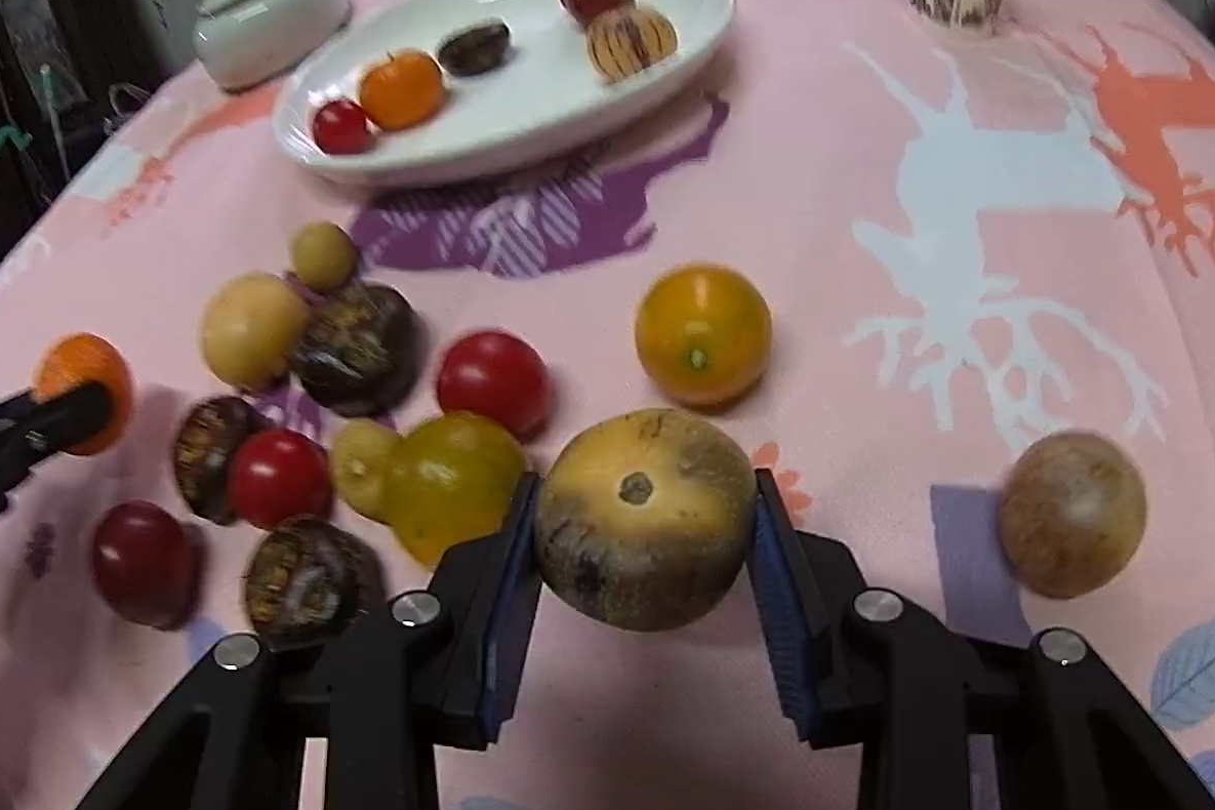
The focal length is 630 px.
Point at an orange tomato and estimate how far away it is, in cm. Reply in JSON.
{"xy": [700, 323], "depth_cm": 15.8}
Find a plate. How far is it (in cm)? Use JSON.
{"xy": [518, 129], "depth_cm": 22.2}
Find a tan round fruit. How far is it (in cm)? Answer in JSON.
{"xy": [1070, 499], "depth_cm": 11.7}
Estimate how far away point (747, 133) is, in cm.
25.9
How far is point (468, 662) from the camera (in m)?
0.069
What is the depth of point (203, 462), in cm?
16.1
